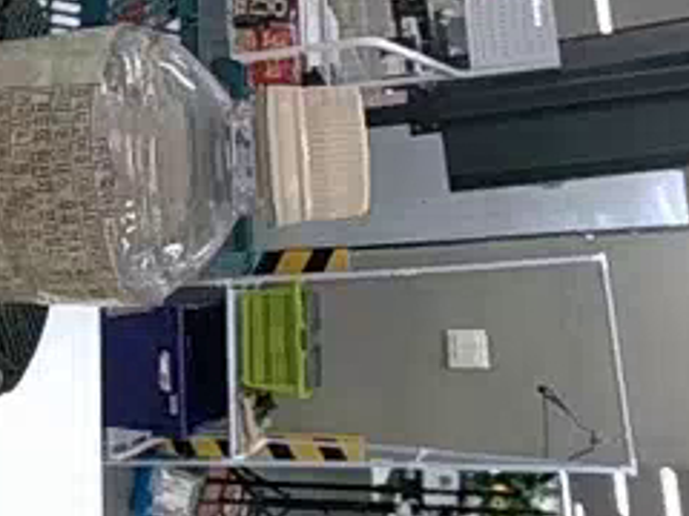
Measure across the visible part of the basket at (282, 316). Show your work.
Actual span ≈ 31.7 cm
Opposite edges: (279, 288), (279, 394)
Span in pixels = 394 − 288 = 106 px
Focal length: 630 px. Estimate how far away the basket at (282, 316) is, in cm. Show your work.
Distance = focal length × actual span / span in pixels = 630 × 31.7 / 106 = 188.4 cm
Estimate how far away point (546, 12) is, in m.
1.42
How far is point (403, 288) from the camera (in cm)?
214.1
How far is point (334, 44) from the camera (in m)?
1.29
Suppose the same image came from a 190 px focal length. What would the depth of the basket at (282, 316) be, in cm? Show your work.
Distance = focal length × actual span / span in pixels = 190 × 31.7 / 106 = 56.8 cm
